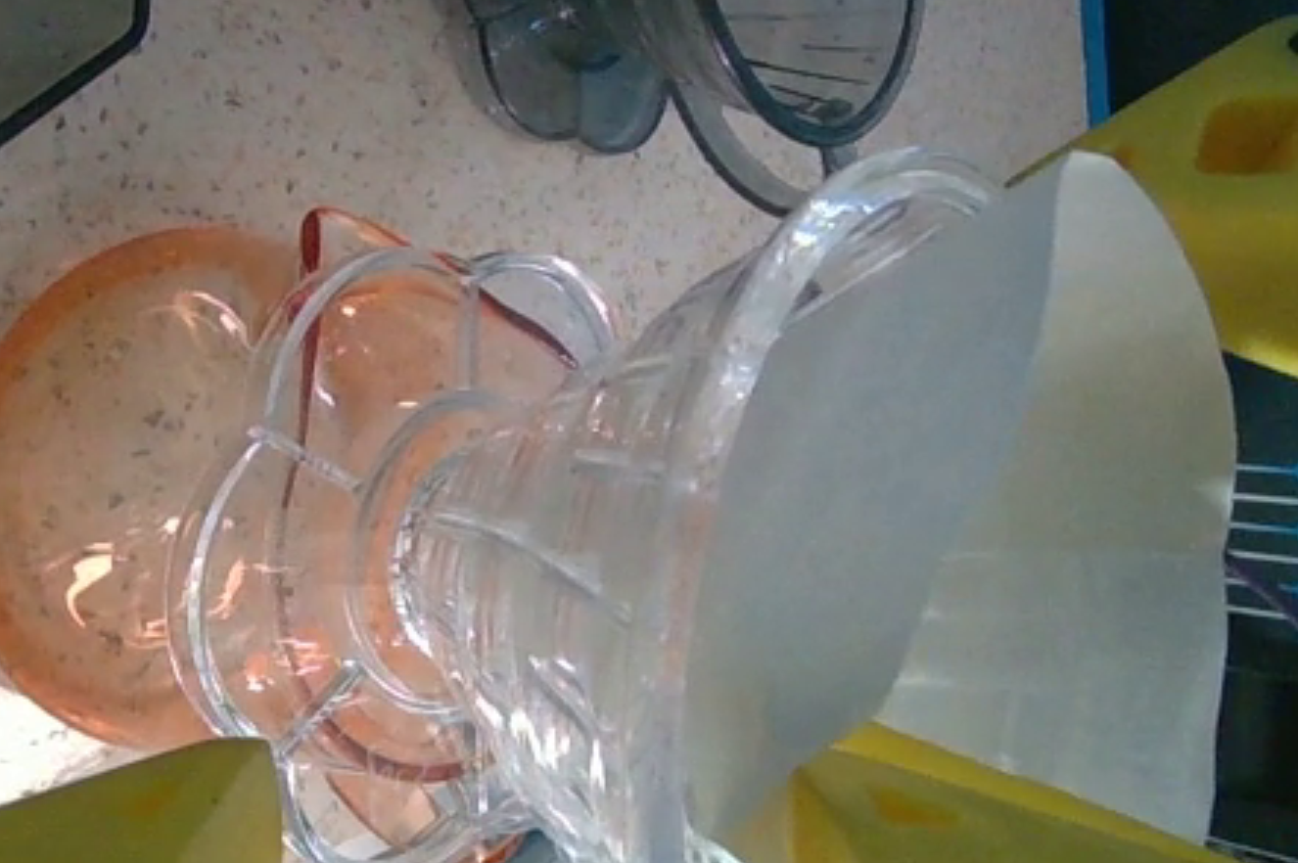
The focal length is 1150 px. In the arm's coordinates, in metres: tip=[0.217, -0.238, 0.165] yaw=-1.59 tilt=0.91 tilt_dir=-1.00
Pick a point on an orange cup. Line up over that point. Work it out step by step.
Orange cup: at (80, 521)
Going straight down, the gripper lands at: (520, 805)
Offset right in the picture ≈ 0.036 m (as if seen from straight overhead; perspective puts the point's pixel left of the landing spot)
Offset up in the picture ≈ 0.005 m
Picture right, in the arm's axes = (cos(yaw), sin(yaw)) = (cos(-1.59), sin(-1.59)) = (-0.019, -1.000)
Picture up, in the arm's axes = (-sin(yaw), cos(yaw)) = (1.000, -0.019)
Move = offset right · picture right + offset up · picture up = 0.036 · (-0.019, -1.000) + 0.005 · (1.000, -0.019) = (0.004, -0.036) m
Target = tip + move = (0.217, -0.238) + (0.004, -0.036) = (0.221, -0.274) m
Distance to move = √(0.004² + (-0.036)²) = 0.036 m
Lined up to begin with (within 0.02 m)? 0.036 ≥ 0.02, so no
